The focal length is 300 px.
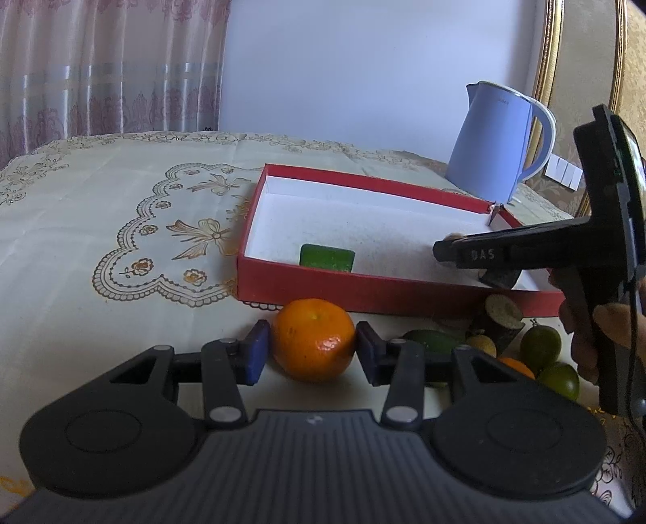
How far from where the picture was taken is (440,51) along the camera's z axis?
84.9 centimetres

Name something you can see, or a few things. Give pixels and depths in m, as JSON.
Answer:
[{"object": "cream embroidered tabletop", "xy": [120, 193], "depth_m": 0.282}, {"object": "glossy tangerine", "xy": [312, 341], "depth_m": 0.130}, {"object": "white floor", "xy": [377, 235], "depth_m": 0.293}]

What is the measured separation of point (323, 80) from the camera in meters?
1.021

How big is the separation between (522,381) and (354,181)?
0.303 metres

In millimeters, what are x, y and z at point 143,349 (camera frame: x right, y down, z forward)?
(-99, 49, 141)

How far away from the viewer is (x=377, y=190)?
34.7 centimetres

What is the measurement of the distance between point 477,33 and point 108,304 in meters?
1.275

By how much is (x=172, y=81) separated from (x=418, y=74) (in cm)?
93.4

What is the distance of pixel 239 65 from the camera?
103.8 centimetres

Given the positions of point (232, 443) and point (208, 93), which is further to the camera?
point (208, 93)

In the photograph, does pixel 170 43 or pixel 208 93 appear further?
pixel 208 93

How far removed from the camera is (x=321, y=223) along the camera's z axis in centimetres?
29.2

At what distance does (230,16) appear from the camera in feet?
2.994

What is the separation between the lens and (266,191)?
32.8 cm

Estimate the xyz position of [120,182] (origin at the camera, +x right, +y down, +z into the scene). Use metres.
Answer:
(-0.252, -0.098, 0.305)

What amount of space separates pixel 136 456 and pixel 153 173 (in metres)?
0.389

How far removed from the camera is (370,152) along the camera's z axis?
0.617 m

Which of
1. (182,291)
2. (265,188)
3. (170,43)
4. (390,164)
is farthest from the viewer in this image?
(170,43)
